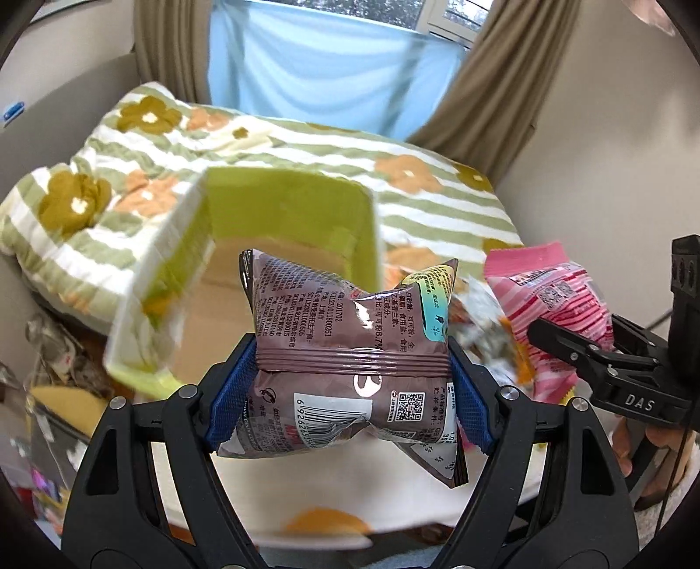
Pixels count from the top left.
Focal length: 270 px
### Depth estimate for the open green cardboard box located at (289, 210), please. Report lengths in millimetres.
418 millimetres.

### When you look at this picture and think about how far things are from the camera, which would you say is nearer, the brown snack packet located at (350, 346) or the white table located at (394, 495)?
The brown snack packet.

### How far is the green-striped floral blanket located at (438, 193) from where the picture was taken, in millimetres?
1072 millimetres.

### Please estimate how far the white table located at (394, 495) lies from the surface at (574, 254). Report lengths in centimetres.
103.6 centimetres.

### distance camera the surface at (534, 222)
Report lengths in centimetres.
101.8 centimetres.

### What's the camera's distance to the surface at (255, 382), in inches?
3.6 inches.

